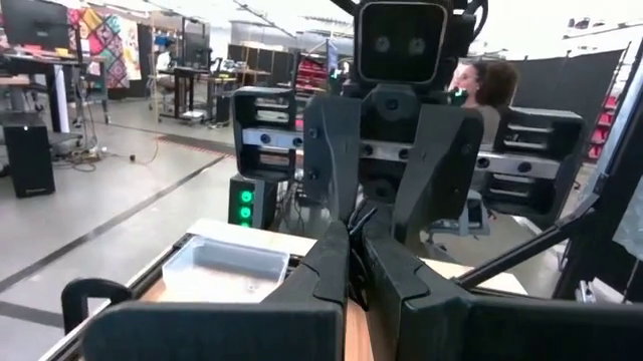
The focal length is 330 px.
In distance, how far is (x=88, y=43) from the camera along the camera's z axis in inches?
181.90

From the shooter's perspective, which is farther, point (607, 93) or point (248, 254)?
point (607, 93)

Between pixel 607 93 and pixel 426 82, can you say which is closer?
pixel 426 82

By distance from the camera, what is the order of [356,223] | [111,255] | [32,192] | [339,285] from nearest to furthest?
[339,285] < [356,223] < [111,255] < [32,192]

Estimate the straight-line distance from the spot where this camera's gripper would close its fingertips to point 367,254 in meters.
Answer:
0.024

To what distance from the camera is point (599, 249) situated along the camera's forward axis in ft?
1.752

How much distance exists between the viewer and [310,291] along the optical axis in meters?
0.063

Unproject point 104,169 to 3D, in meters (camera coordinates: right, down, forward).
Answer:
(-2.271, -0.139, 3.353)

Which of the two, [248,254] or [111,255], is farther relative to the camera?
[111,255]

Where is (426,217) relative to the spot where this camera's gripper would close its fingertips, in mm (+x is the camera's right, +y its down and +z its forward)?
(39, -3, 45)

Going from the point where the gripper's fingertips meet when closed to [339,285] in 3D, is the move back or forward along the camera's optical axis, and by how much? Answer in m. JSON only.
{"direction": "back", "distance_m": 0.045}

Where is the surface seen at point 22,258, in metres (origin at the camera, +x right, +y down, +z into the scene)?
(-1.778, 0.444, 1.903)

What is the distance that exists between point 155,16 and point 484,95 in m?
5.361

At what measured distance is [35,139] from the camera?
255.9 centimetres

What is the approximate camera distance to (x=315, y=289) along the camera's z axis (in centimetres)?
6.3

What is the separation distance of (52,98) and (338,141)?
450.9 cm

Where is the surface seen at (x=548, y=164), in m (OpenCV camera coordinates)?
(0.117, -0.010, 0.167)

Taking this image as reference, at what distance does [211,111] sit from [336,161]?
601.2 centimetres

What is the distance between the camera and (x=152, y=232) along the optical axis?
2368 mm

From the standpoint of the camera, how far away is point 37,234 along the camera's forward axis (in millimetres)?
2141

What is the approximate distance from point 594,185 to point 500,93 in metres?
1.282

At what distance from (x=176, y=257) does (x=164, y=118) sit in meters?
5.975

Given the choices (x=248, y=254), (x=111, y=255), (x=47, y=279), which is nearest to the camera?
(x=248, y=254)

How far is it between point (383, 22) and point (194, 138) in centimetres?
523.8

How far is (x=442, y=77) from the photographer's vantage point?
18.4cm

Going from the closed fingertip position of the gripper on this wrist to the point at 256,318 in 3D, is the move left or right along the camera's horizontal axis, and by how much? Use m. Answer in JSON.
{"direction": "left", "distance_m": 0.017}

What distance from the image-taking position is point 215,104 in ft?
18.546
